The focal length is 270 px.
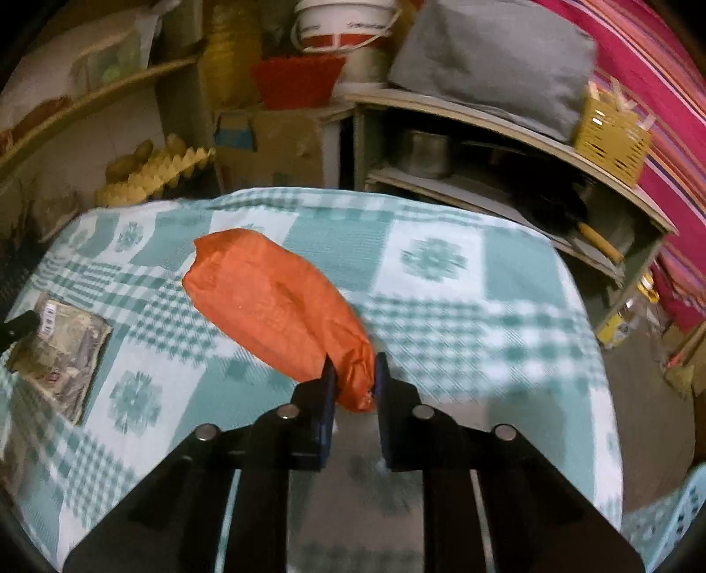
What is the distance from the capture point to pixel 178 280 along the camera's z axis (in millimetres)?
186

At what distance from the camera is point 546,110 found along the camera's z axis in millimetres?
354

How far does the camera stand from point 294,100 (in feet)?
1.60

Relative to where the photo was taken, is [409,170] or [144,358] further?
[409,170]

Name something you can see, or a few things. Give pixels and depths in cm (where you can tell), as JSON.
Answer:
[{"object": "orange plastic bag", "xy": [264, 300], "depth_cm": 13.9}, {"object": "yellow basket", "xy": [613, 141]}, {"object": "wrapper", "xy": [61, 347]}]

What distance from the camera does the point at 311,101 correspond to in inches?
19.74

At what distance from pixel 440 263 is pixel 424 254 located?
0.047ft

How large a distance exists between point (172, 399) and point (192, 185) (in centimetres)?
64.7

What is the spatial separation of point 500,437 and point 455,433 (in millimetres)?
14

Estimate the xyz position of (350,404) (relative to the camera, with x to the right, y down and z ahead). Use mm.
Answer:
(-2, 51, 113)

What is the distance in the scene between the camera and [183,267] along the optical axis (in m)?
0.20

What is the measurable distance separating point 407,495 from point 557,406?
101 mm

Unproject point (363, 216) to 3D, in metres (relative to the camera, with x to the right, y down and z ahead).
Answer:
(0.008, -0.063, 0.228)

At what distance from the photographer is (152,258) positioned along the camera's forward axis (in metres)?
0.20

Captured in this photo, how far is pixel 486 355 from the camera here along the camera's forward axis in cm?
14.6

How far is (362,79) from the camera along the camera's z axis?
593 millimetres

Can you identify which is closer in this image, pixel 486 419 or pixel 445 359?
pixel 486 419
